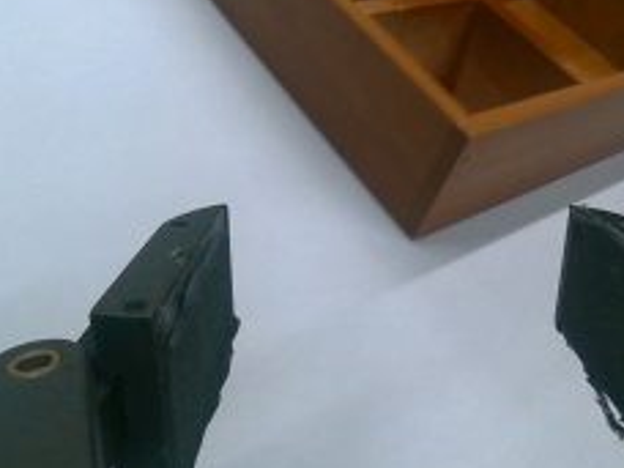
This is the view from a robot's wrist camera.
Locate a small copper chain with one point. no small copper chain in view
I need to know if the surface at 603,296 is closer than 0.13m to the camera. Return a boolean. true
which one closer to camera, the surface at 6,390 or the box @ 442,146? the surface at 6,390
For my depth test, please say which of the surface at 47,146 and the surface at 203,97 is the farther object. the surface at 203,97
